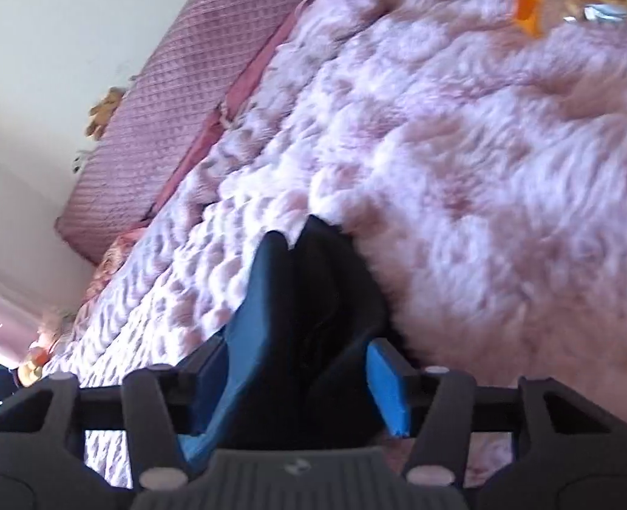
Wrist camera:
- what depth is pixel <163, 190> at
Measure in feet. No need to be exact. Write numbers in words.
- Seven feet.
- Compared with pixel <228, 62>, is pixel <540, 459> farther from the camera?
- No.
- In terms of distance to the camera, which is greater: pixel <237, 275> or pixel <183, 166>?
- Pixel <183, 166>.
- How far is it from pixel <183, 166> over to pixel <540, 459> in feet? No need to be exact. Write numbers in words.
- Seven feet.
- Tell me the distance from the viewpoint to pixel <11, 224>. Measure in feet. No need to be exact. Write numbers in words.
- Seven feet.
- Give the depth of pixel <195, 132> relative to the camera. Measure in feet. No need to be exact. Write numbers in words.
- Seven feet.
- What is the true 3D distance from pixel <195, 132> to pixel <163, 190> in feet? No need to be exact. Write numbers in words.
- One foot.
